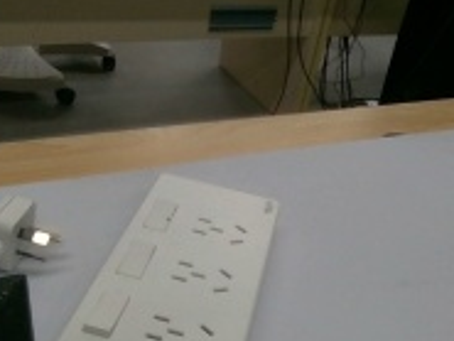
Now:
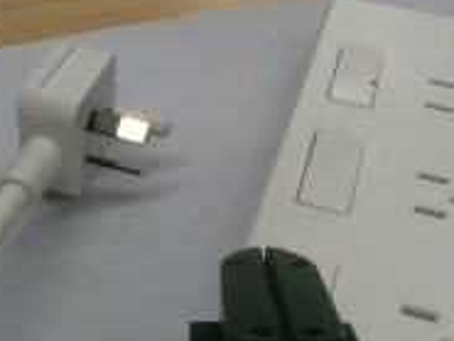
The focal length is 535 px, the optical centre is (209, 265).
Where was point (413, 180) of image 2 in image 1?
[175, 264]
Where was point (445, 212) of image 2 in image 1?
[186, 279]
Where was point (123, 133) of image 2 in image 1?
[35, 240]
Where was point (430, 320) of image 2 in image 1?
[166, 321]
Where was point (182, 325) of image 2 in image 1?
[58, 332]
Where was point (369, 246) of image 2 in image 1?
[146, 292]
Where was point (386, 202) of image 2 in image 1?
[159, 273]
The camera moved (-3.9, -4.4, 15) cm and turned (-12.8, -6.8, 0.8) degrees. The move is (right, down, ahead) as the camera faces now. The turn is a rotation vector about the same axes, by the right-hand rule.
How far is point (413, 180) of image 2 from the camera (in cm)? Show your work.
In image 1: (175, 264)
Lens distortion: small
Corrected for the turn = (175, 264) rotated by (12.8, 6.8, -0.8) degrees = (238, 142)
Shift in x = 238 − 413 = -175 px
Pixels from centre = 238 − 209 = 29 px
Depth = (focal length × move right − pixels from centre × move ahead) / shift = (535 × (-3.9) − 29 × 15) / (-175) = (-2086.5 − 435) / (-175) = -2521.5 / (-175) = 14.4 cm
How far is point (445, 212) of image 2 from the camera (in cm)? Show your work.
In image 1: (186, 279)
Lens distortion: small
Corrected for the turn = (186, 279) rotated by (12.8, 6.8, -0.8) degrees = (249, 158)
Shift in x = 249 − 445 = -196 px
Pixels from centre = 249 − 209 = 40 px
Depth = (focal length × move right − pixels from centre × move ahead) / shift = (535 × (-3.9) − 40 × 15) / (-196) = (-2086.5 − 600) / (-196) = -2686.5 / (-196) = 13.7 cm
